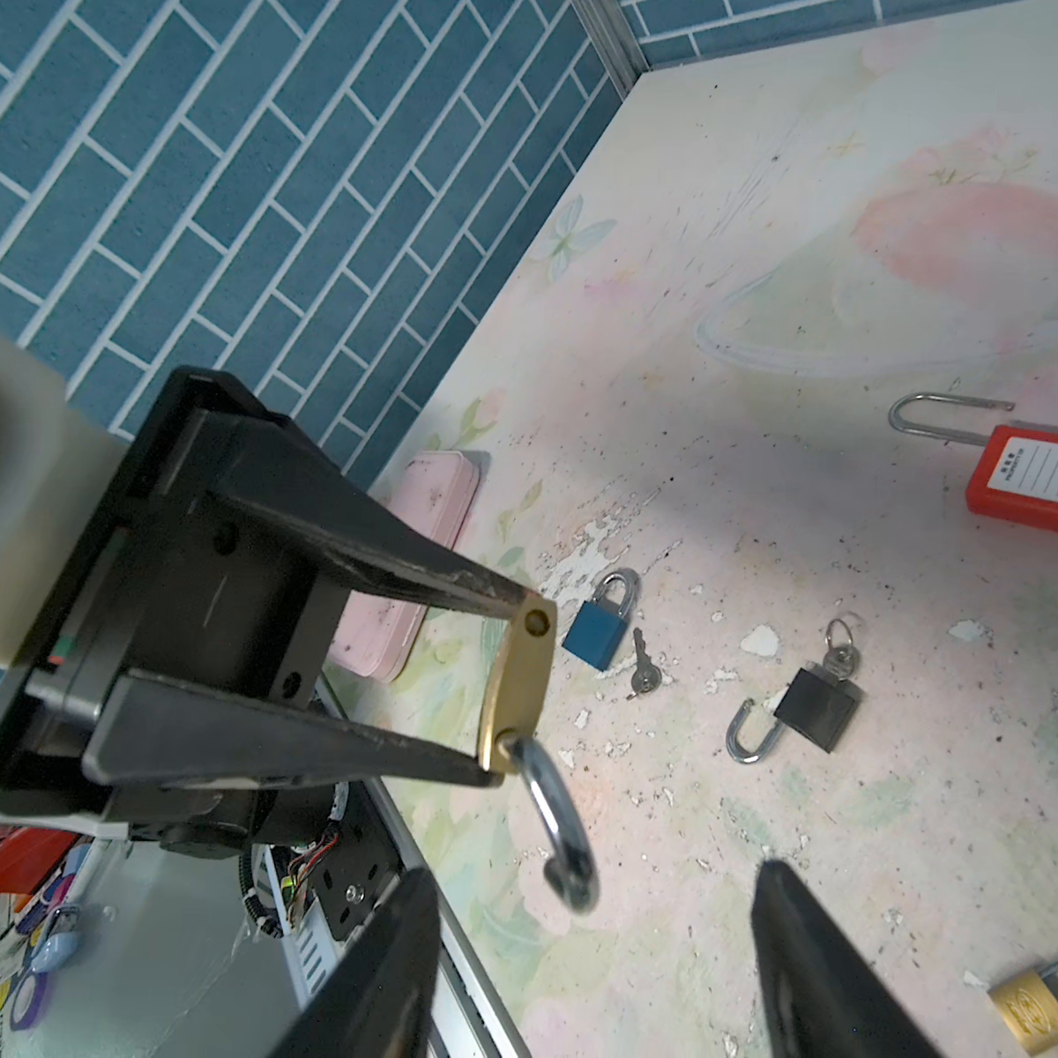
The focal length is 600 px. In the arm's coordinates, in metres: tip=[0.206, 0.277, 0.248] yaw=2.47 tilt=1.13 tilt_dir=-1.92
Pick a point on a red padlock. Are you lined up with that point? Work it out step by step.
Red padlock: at (1033, 482)
Where the gripper would land if lowered vertically: (881, 930)
Error right in the image ≈ 0.114 m
Error up in the image ≈ 0.165 m
Image right, in the arm's axes = (cos(yaw), sin(yaw)) = (cos(2.47), sin(2.47)) = (-0.783, 0.622)
Image up, in the arm's axes = (-sin(yaw), cos(yaw)) = (-0.622, -0.783)
Move = error right · image right + error up · image up = 0.114 · (-0.783, 0.622) + 0.165 · (-0.622, -0.783) = (-0.192, -0.058) m
Target = tip + move = (0.206, 0.277) + (-0.192, -0.058) = (0.014, 0.219) m
Distance to move = √((-0.192)² + (-0.058)²) = 0.201 m
Lined up (within 0.02 m)? 0.201 ≥ 0.02, so no
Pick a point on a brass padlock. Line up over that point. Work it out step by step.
Brass padlock: at (1027, 1004)
Where the gripper would land if lowered vertically: (881, 930)
Error right in the image ≈ 0.047 m
Error up in the image ≈ -0.024 m
Image right, in the arm's axes = (cos(yaw), sin(yaw)) = (cos(2.47), sin(2.47)) = (-0.783, 0.622)
Image up, in the arm's axes = (-sin(yaw), cos(yaw)) = (-0.622, -0.783)
Move = error right · image right + error up · image up = 0.047 · (-0.783, 0.622) + (-0.024) · (-0.622, -0.783) = (-0.022, 0.048) m
Target = tip + move = (0.206, 0.277) + (-0.022, 0.048) = (0.184, 0.325) m
Distance to move = √((-0.022)² + 0.048²) = 0.053 m
Already lined up (within 0.02 m)? 0.053 ≥ 0.02, so no
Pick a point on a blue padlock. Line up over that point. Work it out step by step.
Blue padlock: at (599, 626)
Where the gripper would land if lowered vertically: (881, 930)
Error right in the image ≈ -0.132 m
Error up in the image ≈ 0.167 m
Image right, in the arm's axes = (cos(yaw), sin(yaw)) = (cos(2.47), sin(2.47)) = (-0.783, 0.622)
Image up, in the arm's axes = (-sin(yaw), cos(yaw)) = (-0.622, -0.783)
Move = error right · image right + error up · image up = -0.132 · (-0.783, 0.622) + 0.167 · (-0.622, -0.783) = (-0.001, -0.213) m
Target = tip + move = (0.206, 0.277) + (-0.001, -0.213) = (0.205, 0.064) m
Distance to move = √((-0.001)² + (-0.213)²) = 0.213 m
Already lined up (within 0.02 m)? 0.213 ≥ 0.02, so no
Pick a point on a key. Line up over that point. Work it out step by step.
Key: at (645, 677)
Where the gripper would land if lowered vertically: (881, 930)
Error right in the image ≈ -0.105 m
Error up in the image ≈ 0.132 m
Image right, in the arm's axes = (cos(yaw), sin(yaw)) = (cos(2.47), sin(2.47)) = (-0.783, 0.622)
Image up, in the arm's axes = (-sin(yaw), cos(yaw)) = (-0.622, -0.783)
Move = error right · image right + error up · image up = -0.105 · (-0.783, 0.622) + 0.132 · (-0.622, -0.783) = (0.000, -0.169) m
Target = tip + move = (0.206, 0.277) + (0.000, -0.169) = (0.206, 0.108) m
Distance to move = √(0.000² + (-0.169)²) = 0.169 m
Already lined up (within 0.02 m)? 0.169 ≥ 0.02, so no
